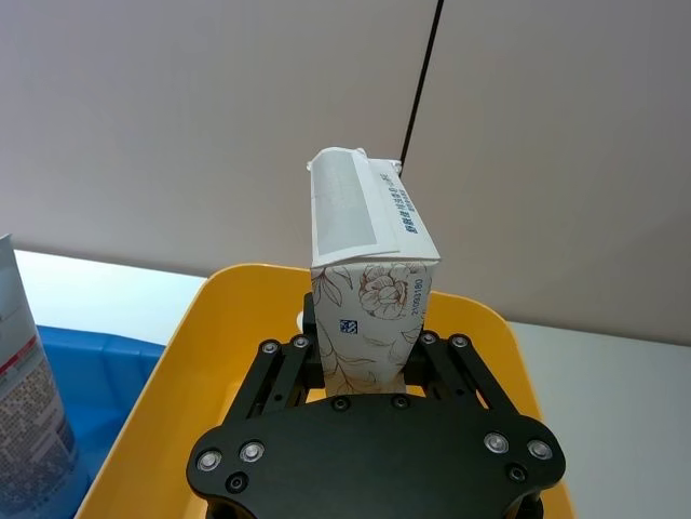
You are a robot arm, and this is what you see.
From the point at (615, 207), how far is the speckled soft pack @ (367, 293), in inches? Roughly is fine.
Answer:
Estimated: 14 in.
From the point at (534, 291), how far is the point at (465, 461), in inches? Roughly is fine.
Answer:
Estimated: 16 in.
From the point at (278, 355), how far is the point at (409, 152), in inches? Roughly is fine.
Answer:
Estimated: 10 in.
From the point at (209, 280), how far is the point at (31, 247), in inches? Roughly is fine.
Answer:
Estimated: 12 in.
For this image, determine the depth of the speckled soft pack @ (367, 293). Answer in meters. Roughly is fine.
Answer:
I'd estimate 0.13 m.
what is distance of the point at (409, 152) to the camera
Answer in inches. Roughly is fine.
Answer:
Looks like 14 in.
